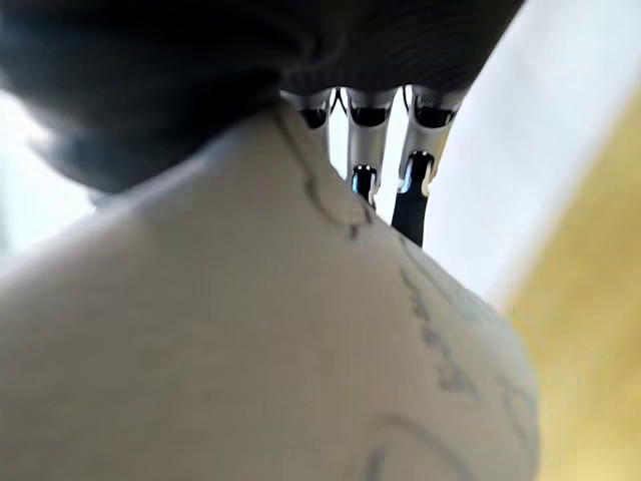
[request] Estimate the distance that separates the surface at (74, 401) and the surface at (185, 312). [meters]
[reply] 0.015 m
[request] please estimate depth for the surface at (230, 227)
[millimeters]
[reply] 51 mm
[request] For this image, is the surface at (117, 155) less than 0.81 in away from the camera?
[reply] no
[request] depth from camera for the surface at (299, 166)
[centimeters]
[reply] 6.6 cm
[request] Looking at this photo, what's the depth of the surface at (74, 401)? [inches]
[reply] 1.4 in
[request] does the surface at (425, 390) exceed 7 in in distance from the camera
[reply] no
